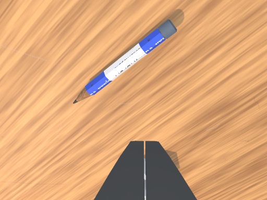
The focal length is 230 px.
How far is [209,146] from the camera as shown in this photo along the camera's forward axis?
22.5cm

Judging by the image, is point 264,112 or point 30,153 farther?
point 30,153

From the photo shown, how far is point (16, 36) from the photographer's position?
0.17m

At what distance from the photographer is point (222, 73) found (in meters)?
0.18

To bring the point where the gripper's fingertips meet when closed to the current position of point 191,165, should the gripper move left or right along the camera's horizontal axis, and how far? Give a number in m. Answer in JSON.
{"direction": "right", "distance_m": 0.056}

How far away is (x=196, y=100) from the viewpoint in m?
0.20

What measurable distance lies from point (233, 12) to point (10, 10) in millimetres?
159

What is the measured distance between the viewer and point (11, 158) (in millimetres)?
236

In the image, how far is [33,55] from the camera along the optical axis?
0.18 m

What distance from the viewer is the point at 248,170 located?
24.1 cm

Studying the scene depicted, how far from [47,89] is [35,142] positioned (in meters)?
0.06

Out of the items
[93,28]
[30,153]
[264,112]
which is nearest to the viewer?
[93,28]

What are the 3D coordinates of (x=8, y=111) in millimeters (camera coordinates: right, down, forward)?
(-113, 10, 206)

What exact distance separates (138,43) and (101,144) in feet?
0.36

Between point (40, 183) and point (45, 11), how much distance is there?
0.19 metres

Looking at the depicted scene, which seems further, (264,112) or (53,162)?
(53,162)

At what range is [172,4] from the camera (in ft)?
0.52

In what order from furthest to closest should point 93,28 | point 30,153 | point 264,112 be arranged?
1. point 30,153
2. point 264,112
3. point 93,28

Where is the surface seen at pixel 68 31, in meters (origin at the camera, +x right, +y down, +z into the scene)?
(-0.049, -0.051, 0.169)

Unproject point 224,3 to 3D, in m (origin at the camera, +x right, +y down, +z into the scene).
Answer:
(0.064, -0.067, 0.158)

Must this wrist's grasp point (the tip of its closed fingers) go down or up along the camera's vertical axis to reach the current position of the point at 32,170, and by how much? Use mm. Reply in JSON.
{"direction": "down", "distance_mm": 56}

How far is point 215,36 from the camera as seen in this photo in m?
0.17

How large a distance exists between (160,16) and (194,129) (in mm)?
109

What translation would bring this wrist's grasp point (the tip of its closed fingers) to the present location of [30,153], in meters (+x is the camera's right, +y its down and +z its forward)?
(-0.109, 0.035, 0.128)

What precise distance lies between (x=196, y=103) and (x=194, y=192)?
0.397 feet

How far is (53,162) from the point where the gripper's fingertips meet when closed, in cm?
16.7
